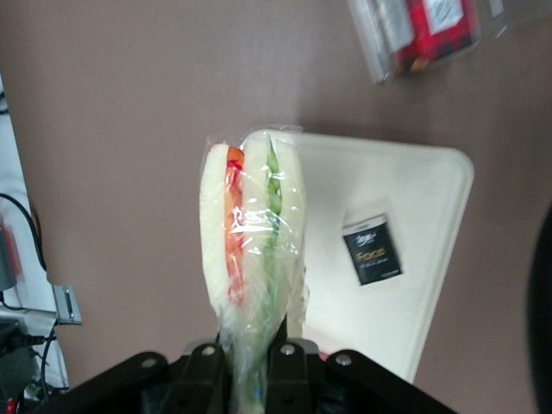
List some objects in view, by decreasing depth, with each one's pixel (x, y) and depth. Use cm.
- black packet: [373, 252]; 39.0 cm
- white tray: [424, 191]; 38.4 cm
- red plastic package: [442, 28]; 23.8 cm

